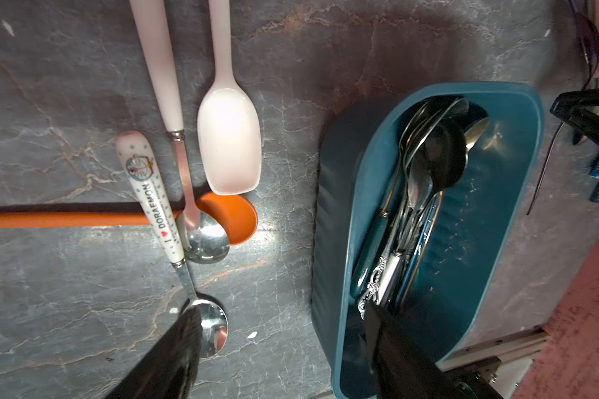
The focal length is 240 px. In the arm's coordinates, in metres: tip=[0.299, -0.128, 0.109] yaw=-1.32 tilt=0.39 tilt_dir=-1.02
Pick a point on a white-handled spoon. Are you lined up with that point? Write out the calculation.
White-handled spoon: at (135, 151)
Going straight down, the gripper lands at: (240, 219)
Offset right in the picture ≈ -0.053 m
Offset up in the picture ≈ 0.053 m
Picture right, in the arm's axes = (cos(yaw), sin(yaw)) = (cos(-1.32), sin(-1.32)) = (0.248, -0.969)
Picture up, in the arm's axes = (-sin(yaw), cos(yaw)) = (0.969, 0.248)
Move = offset right × picture right + offset up × picture up = -0.053 × (0.248, -0.969) + 0.053 × (0.969, 0.248) = (0.038, 0.065) m
New position = tip + move = (0.299, -0.128) + (0.038, 0.065) = (0.337, -0.063) m
Distance to move = √(0.038² + 0.065²) = 0.075 m
Lined up (within 0.02 m)? 0.075 ≥ 0.02, so no
